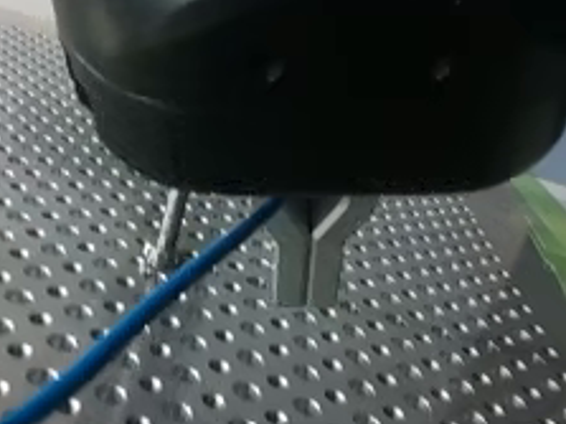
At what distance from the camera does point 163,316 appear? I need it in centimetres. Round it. 27 centimetres
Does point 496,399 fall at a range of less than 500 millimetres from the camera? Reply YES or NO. YES
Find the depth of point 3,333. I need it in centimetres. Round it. 23 centimetres
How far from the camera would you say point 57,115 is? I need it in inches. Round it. 17 inches
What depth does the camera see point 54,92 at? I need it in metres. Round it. 0.48 metres
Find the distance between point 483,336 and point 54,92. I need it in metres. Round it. 0.30 metres
